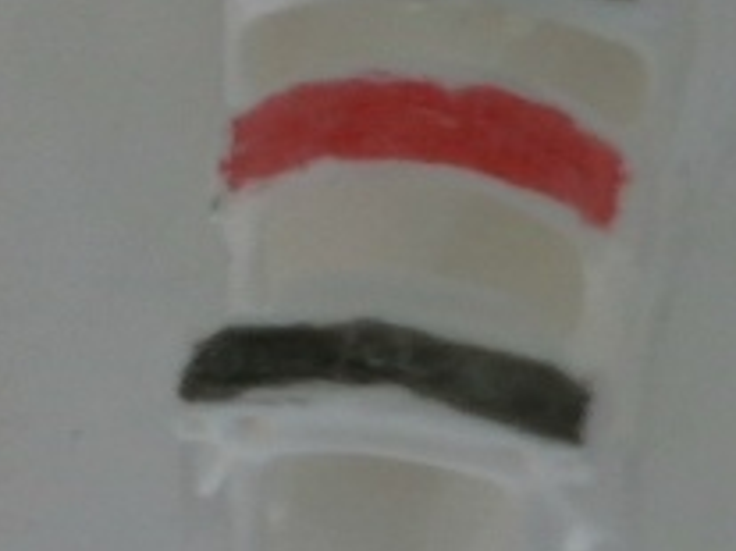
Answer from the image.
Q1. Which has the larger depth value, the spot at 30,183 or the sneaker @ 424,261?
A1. spot at 30,183

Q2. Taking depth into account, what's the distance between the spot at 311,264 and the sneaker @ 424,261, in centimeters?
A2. 1.1

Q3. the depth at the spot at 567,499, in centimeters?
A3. 15.2

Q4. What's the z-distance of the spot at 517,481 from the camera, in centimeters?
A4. 14.7

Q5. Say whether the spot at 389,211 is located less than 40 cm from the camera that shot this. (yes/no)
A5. Yes

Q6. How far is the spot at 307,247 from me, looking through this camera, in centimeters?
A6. 15.0

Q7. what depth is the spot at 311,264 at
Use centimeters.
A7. 15.0

